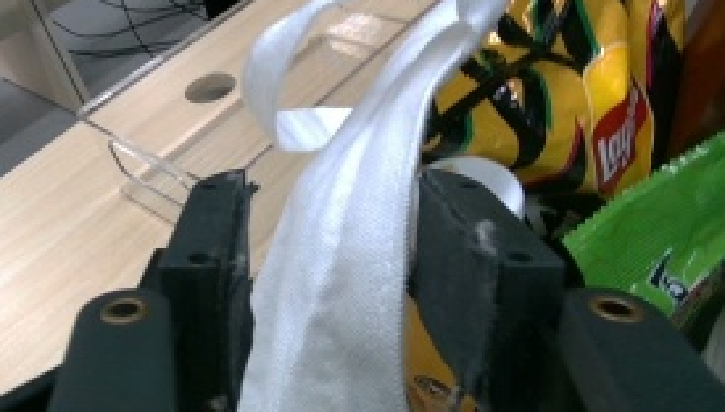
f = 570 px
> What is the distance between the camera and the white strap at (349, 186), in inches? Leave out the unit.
4.3
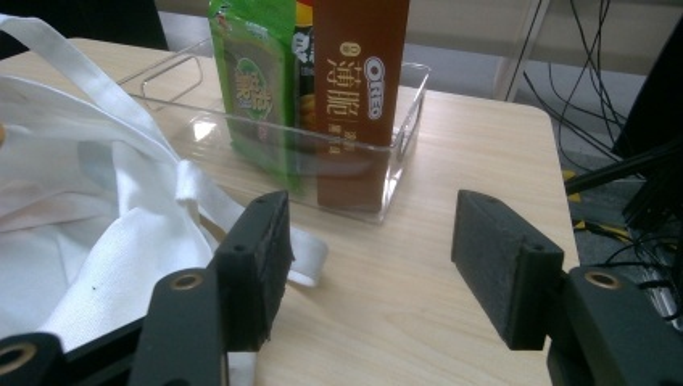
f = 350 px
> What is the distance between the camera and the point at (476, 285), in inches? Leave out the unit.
3.5
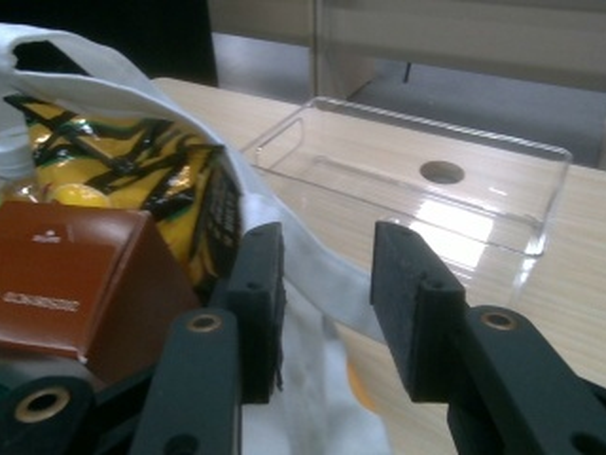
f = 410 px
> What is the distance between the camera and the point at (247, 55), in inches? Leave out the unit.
101.3
